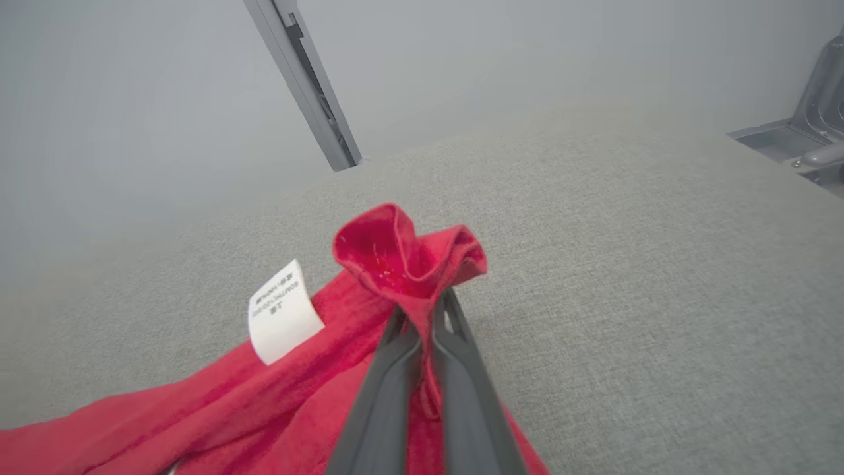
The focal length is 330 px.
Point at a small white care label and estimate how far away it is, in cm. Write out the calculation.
Position in the image: (285, 322)
Endpoints: (250, 334), (307, 295)
Apparent size = √((307 - 250)² + (334 - 295)²) = 69 px
Physical size ≈ 2.4 cm
Depth = focal length × physical size / apparent size = 330 × 2.4 / 69 = 11.5 cm
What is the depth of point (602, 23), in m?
0.537
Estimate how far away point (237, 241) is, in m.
0.304
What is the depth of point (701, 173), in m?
0.218
